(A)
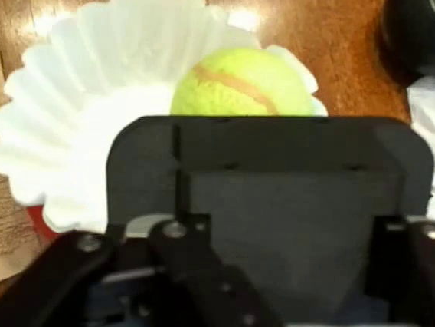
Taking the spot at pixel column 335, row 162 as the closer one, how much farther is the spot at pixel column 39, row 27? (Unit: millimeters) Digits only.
180

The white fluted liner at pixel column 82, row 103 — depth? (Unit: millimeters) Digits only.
254

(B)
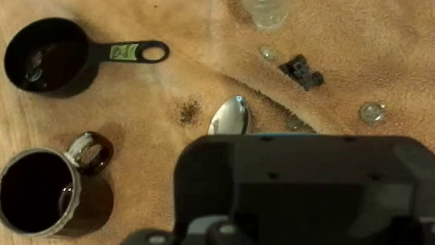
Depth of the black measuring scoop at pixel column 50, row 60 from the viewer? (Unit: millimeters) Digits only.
497

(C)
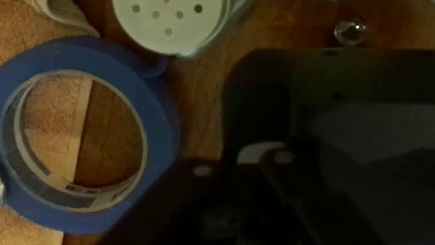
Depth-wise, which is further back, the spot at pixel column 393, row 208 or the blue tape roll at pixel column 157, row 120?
blue tape roll at pixel column 157, row 120

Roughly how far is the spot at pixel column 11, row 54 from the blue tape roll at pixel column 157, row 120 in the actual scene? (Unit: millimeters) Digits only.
96

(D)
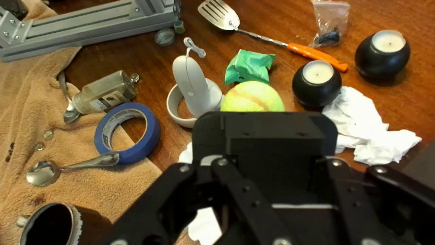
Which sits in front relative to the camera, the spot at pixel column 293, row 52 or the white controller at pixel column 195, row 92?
white controller at pixel column 195, row 92

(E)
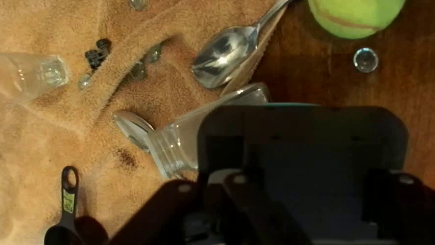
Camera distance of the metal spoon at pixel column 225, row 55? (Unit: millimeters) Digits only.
302

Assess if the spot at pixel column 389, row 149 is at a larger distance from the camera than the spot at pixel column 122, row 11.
no

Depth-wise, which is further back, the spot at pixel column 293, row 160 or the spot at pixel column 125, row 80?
spot at pixel column 125, row 80

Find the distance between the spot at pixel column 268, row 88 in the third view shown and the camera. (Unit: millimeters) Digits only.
153

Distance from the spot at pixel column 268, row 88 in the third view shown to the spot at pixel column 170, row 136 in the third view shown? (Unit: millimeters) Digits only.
143

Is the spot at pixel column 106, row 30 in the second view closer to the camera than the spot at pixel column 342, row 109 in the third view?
no

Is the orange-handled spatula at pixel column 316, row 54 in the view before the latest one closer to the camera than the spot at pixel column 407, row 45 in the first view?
no

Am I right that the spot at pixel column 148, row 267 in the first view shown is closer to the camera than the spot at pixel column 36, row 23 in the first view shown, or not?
yes

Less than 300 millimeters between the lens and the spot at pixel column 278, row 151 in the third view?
yes

